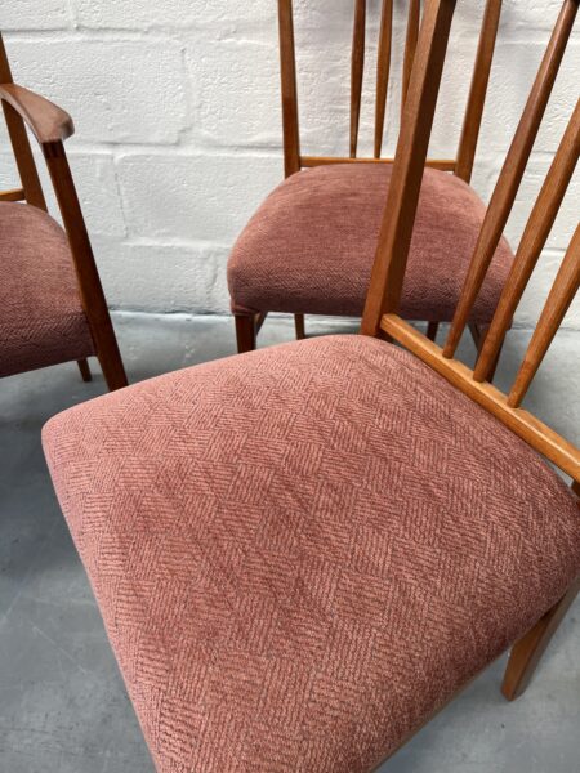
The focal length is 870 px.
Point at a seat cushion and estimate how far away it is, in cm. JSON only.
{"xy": [342, 246], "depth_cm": 145.8}
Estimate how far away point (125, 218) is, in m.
2.118
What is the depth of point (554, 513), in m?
1.063
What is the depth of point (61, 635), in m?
1.497
